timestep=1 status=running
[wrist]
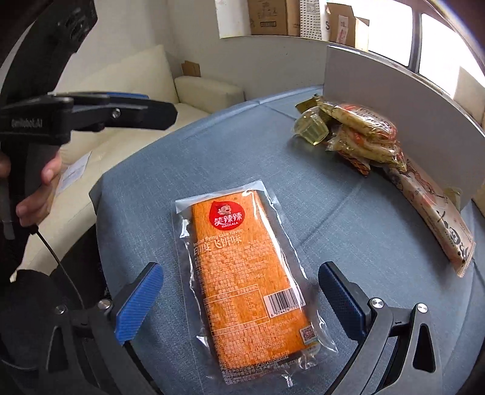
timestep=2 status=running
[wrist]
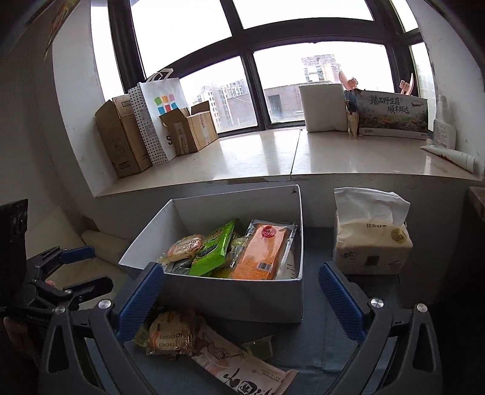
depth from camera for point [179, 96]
About 0.814m
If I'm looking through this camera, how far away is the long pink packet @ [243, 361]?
About 0.182m
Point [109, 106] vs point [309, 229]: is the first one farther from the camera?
Yes
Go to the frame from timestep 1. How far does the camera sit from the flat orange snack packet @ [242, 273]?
About 0.104m
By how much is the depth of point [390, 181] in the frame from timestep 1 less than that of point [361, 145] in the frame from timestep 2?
0.257m
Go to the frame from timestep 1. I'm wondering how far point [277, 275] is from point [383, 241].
About 0.100m
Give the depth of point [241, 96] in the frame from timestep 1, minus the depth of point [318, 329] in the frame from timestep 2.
0.499m
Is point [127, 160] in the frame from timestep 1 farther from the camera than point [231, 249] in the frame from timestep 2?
No
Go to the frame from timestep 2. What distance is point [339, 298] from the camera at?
About 0.077m
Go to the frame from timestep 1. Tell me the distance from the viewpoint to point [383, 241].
About 0.120m
